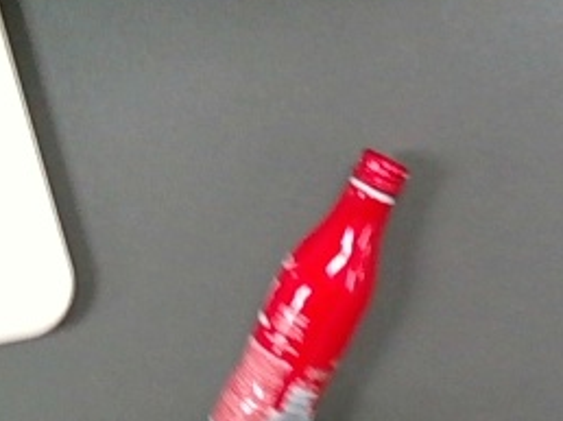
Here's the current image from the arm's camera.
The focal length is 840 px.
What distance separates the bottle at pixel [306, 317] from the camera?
45.7 cm

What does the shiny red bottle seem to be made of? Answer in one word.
Metal

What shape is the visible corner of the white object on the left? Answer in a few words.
Smoothly rounded

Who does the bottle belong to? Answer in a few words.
Can't tell from the photo

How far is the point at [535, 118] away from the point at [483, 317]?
11.9 cm

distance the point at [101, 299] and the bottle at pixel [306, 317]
14.1 cm

